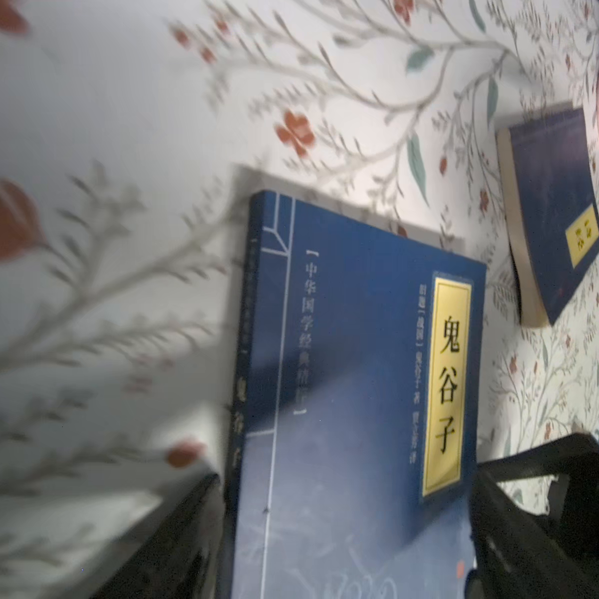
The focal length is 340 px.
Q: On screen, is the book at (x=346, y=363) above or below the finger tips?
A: above
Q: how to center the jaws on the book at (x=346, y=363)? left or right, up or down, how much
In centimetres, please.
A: right: 0.1 cm, up: 1.9 cm
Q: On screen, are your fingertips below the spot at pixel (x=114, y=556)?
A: no
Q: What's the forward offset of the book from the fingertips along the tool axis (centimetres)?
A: 2.9 cm
